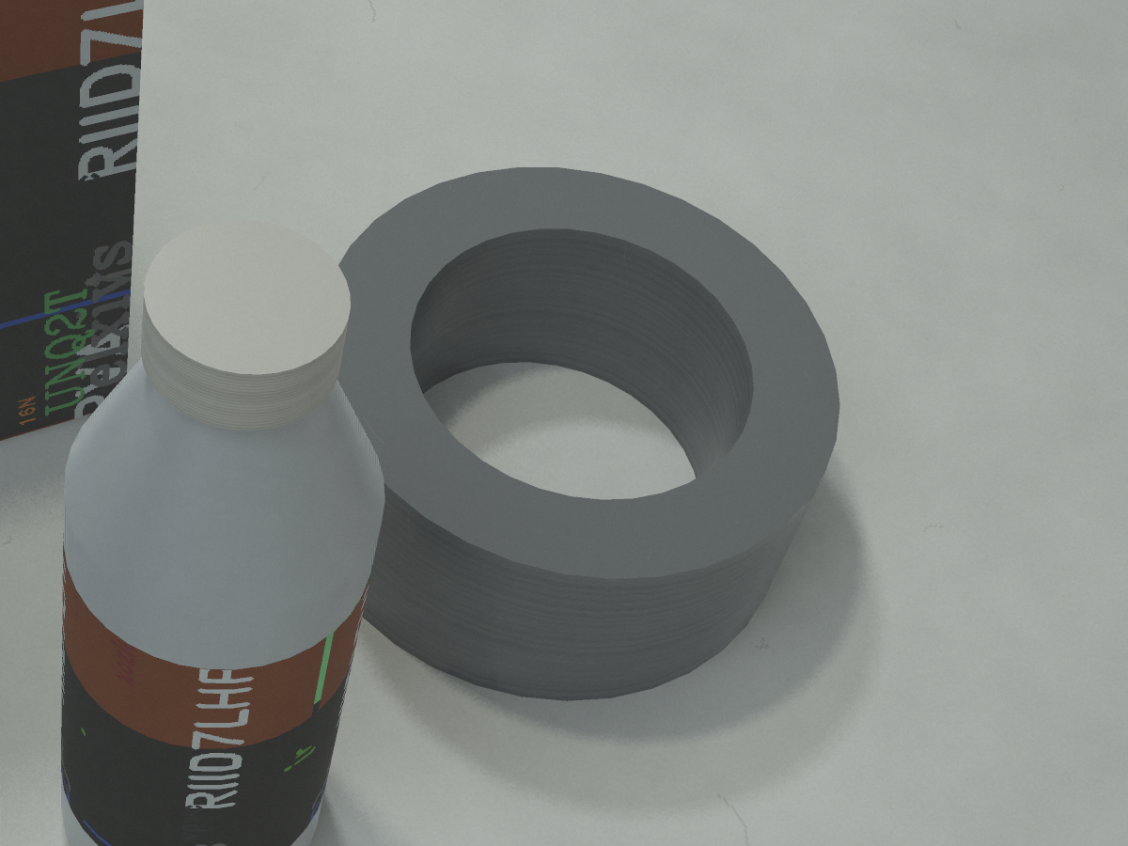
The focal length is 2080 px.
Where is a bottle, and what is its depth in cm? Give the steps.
Location: (216, 554)
Edges: (64, 531), (378, 536)
Size in the image = sqrt((378 - 64)**2 + (536 - 531)**2) = 314 px
Real size ~ 5.0 cm
Depth = focal length * real size / size in the image = 2080 * 5.0 / 314 = 33.1 cm
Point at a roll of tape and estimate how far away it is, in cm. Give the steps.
Location: (622, 322)
Edges: (565, 169), (620, 695)
Size in the image = sqrt((620 - 565)**2 + (695 - 169)**2) = 529 px
Real size ~ 12.3 cm
Depth = focal length * real size / size in the image = 2080 * 12.3 / 529 = 48.4 cm
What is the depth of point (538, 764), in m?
0.443
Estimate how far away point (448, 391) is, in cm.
50.2
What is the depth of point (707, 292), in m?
0.472
